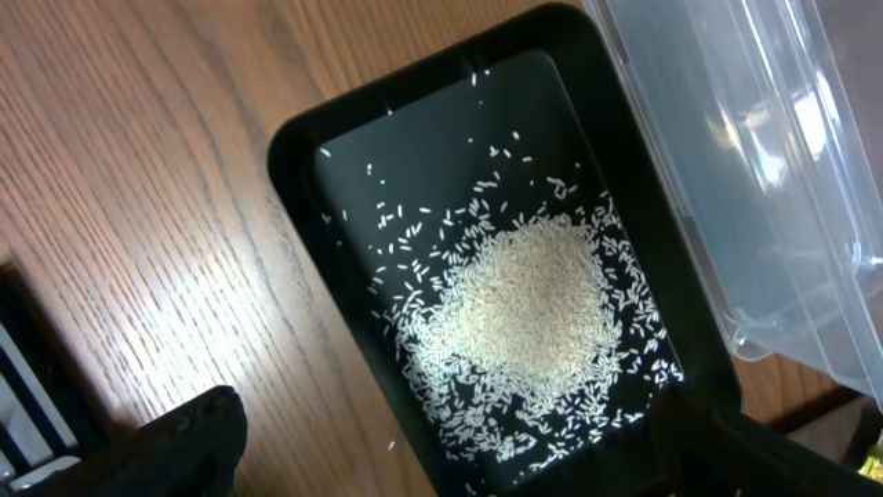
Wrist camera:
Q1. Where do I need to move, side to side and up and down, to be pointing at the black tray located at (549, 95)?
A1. right: 63 millimeters, then up: 37 millimeters

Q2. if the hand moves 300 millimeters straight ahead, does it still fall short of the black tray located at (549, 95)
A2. no

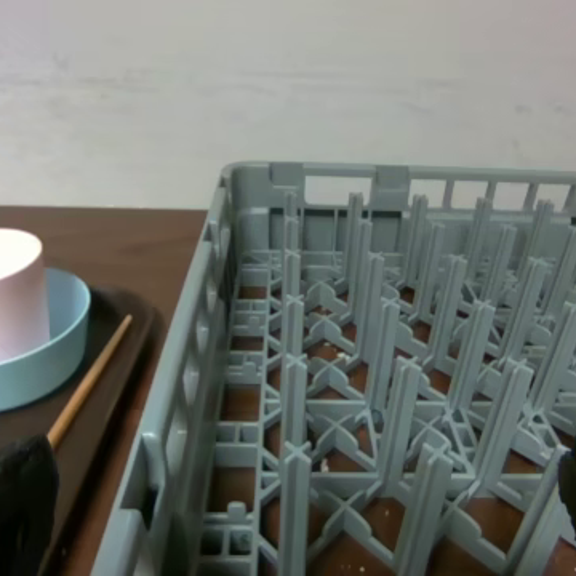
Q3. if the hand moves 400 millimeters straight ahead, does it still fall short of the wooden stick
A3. no

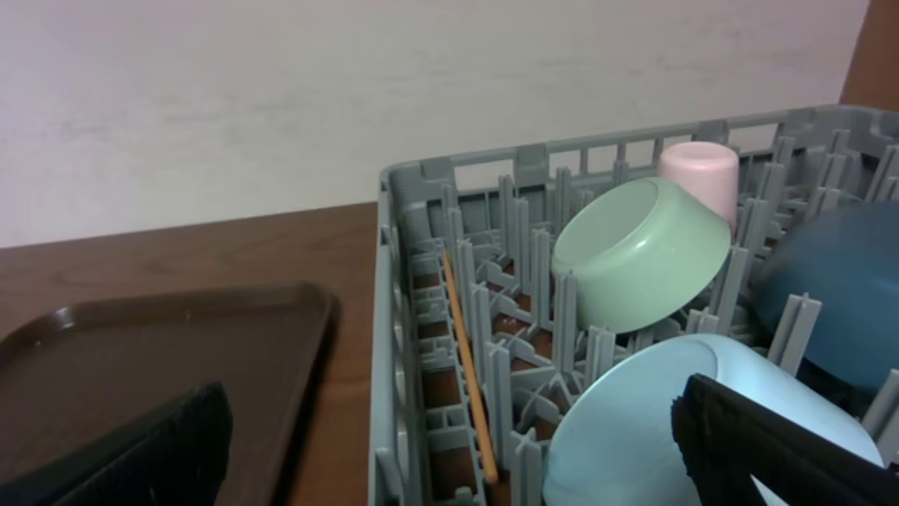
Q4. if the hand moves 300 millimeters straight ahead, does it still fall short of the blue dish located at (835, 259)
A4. no

